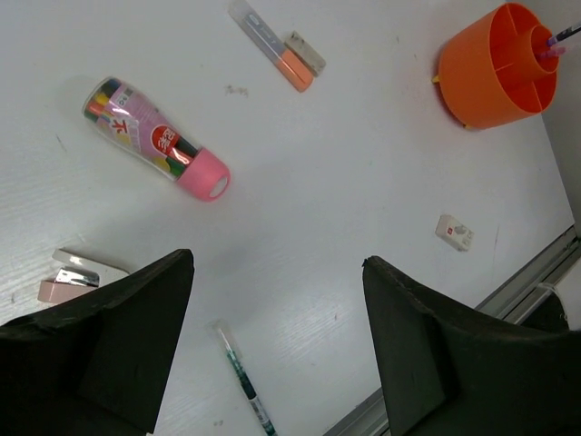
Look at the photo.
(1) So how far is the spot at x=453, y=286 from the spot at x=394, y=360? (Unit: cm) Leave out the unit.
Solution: 45.1
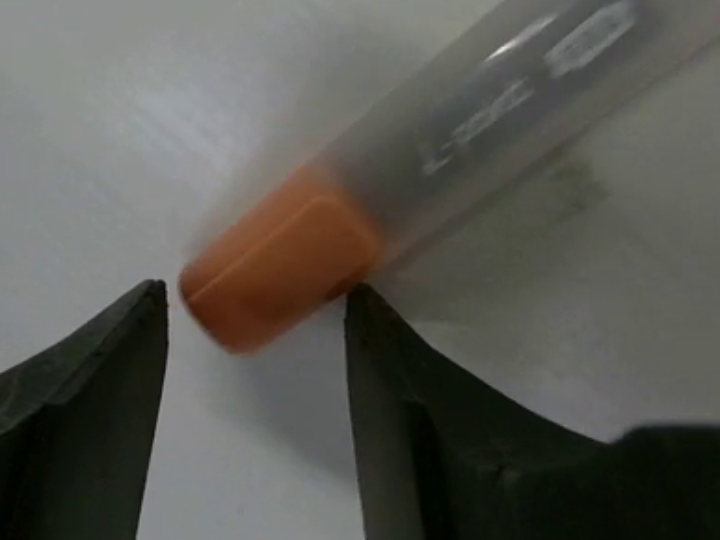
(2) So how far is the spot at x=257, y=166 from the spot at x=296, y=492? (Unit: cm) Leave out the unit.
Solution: 8.4
